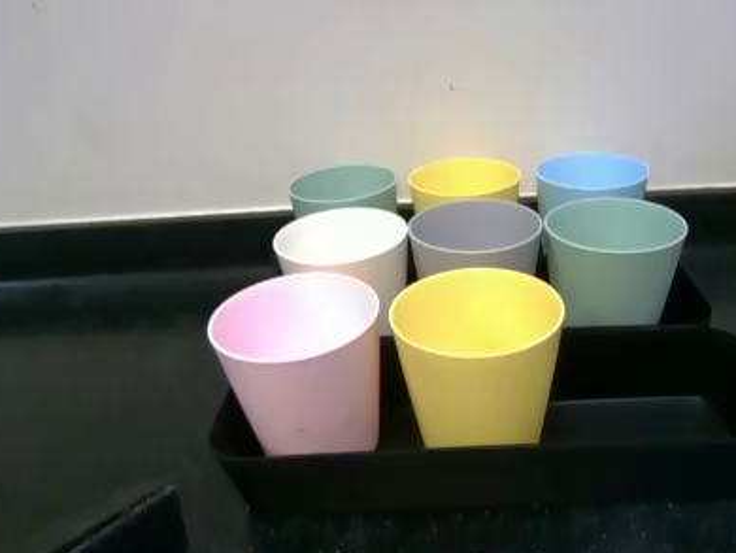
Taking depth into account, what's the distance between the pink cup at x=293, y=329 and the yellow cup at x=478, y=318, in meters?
roughly 0.095 meters

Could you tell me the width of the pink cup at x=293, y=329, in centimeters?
roughly 6.7 centimeters

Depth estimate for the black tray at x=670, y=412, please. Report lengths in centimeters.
roughly 33.4 centimeters

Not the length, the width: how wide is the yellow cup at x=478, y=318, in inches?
roughly 2.5 inches

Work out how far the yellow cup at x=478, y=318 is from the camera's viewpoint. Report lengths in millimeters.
roughly 297 millimeters

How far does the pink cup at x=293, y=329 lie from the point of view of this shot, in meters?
roughly 0.313 meters

